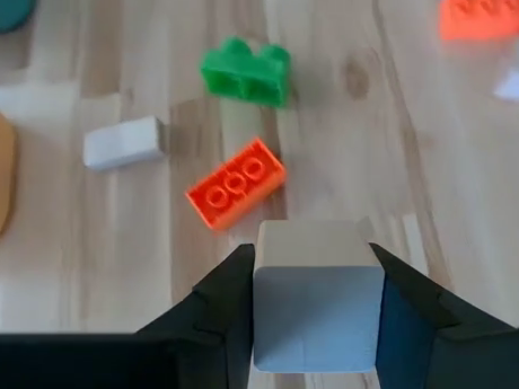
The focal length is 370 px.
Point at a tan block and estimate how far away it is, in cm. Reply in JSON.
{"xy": [316, 294], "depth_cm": 8.4}
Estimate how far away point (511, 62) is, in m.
0.241
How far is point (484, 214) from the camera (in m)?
0.239
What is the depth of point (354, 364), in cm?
9.0
